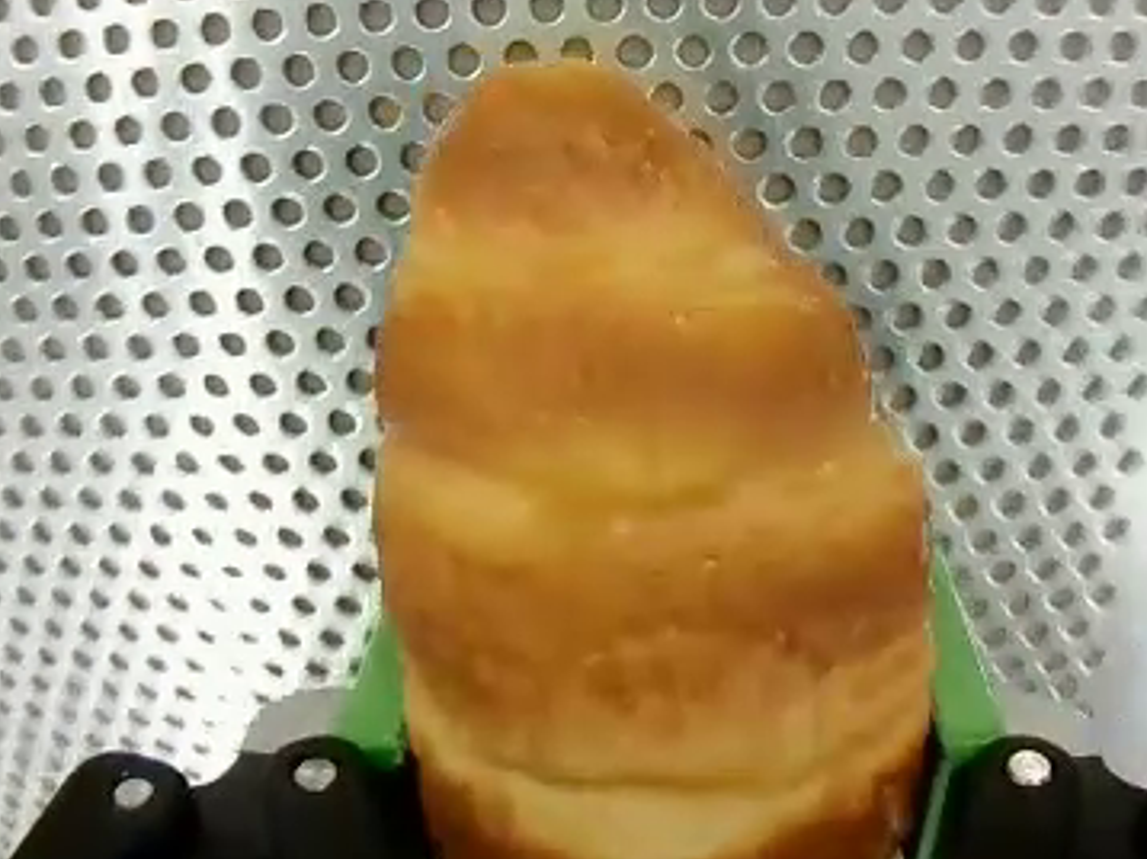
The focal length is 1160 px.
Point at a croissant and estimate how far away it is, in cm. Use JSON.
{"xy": [648, 508], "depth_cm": 9.7}
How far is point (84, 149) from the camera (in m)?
0.162
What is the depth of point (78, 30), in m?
0.157
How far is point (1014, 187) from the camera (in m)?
0.169
